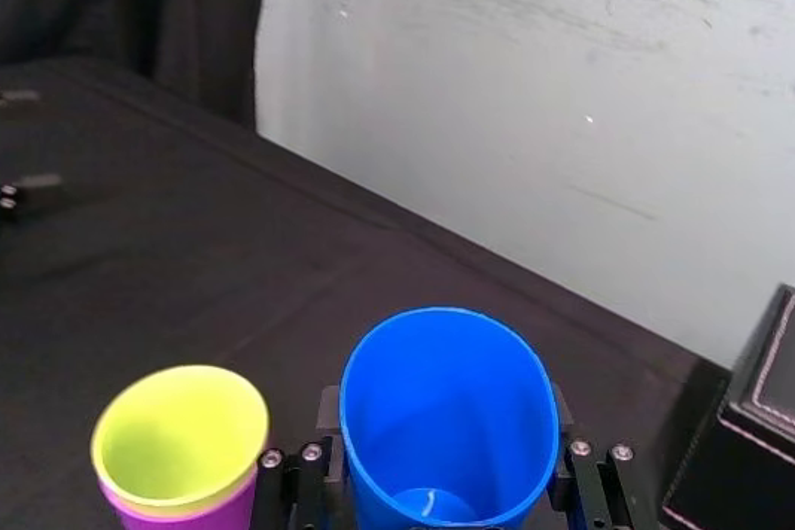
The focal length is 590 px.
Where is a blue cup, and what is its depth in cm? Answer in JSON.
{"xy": [448, 405], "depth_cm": 18.8}
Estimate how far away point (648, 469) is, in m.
0.341
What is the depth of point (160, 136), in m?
0.626
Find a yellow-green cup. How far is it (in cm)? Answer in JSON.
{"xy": [177, 442], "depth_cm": 25.7}
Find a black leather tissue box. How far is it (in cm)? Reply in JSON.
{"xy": [773, 483], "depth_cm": 26.2}
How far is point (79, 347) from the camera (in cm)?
37.3
